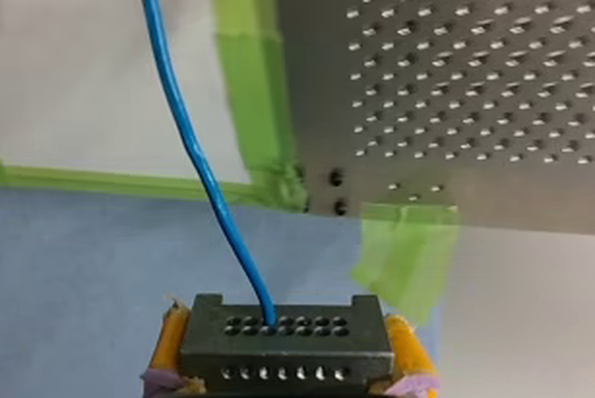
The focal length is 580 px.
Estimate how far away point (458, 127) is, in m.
0.37
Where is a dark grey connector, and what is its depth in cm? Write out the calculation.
Pixel: (278, 336)
Edges: (181, 342), (390, 342)
Apparent size = 390 - 181 = 209 px
Actual size: about 4.1 cm
Depth = focal length * actual size / apparent size = 580 * 4.1 / 209 = 11.4 cm
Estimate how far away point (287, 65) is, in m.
0.37
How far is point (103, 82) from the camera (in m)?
0.43
